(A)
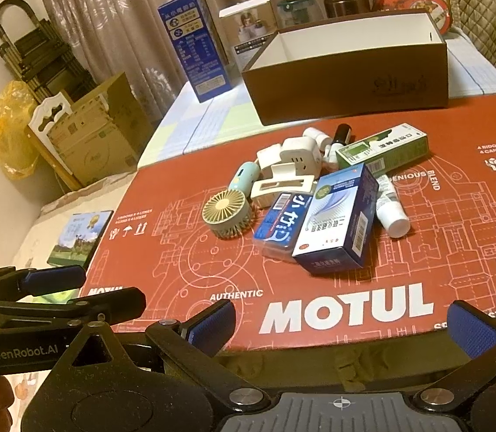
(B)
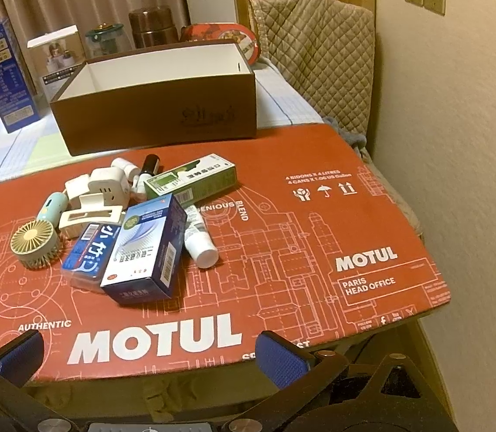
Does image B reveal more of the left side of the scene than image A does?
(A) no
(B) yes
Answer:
(A)
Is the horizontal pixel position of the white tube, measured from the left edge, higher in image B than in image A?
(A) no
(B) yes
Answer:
(A)
